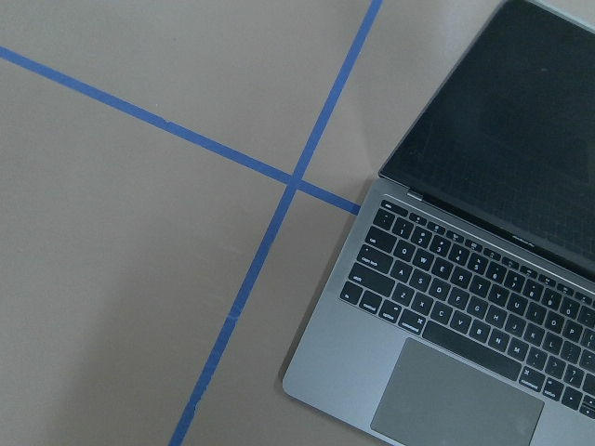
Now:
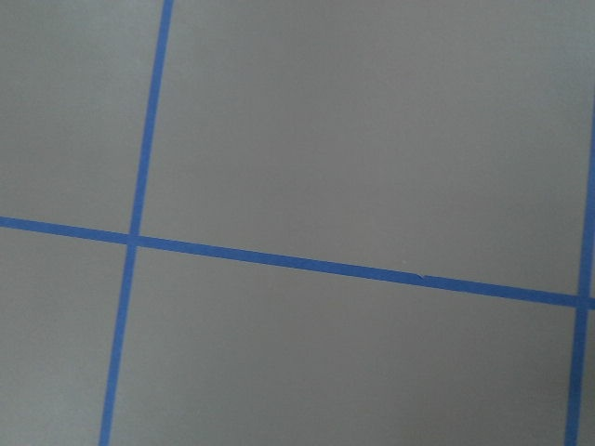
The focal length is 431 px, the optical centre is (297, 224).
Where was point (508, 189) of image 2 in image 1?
[268, 73]
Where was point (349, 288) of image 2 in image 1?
[100, 113]
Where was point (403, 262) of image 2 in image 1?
[158, 105]
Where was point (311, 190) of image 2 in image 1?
[99, 21]
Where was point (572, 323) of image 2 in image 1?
[282, 197]
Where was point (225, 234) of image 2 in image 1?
[5, 34]
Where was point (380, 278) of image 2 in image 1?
[132, 113]
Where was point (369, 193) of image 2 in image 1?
[150, 39]
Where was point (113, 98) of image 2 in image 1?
out of view
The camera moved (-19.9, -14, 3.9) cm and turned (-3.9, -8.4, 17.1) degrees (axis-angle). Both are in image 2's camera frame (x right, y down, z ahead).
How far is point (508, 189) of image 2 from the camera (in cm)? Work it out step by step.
In image 1: (268, 73)
Lens distortion: small
Corrected for the turn = (268, 73) rotated by (3.9, 8.4, -17.1) degrees = (282, 47)
Disparity in x = 282 − 508 = -226 px
Pixels from centre = 282 − 297 = -15 px
Depth = (focal length × move right − pixels from centre × move ahead) / disparity = (431 × (-19.9) − (-15) × 3.9) / (-226) = (-8576.9 − (-58.5)) / (-226) = -8518.4 / (-226) = 37.7 cm
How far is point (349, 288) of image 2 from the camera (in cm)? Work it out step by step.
In image 1: (100, 113)
Lens distortion: small
Corrected for the turn = (100, 113) rotated by (3.9, 8.4, -17.1) degrees = (142, 141)
Disparity in x = 142 − 349 = -207 px
Pixels from centre = 142 − 297 = -155 px
Depth = (focal length × move right − pixels from centre × move ahead) / disparity = (431 × (-19.9) − (-155) × 3.9) / (-207) = (-8576.9 − (-604.5)) / (-207) = -7972.4 / (-207) = 38.5 cm
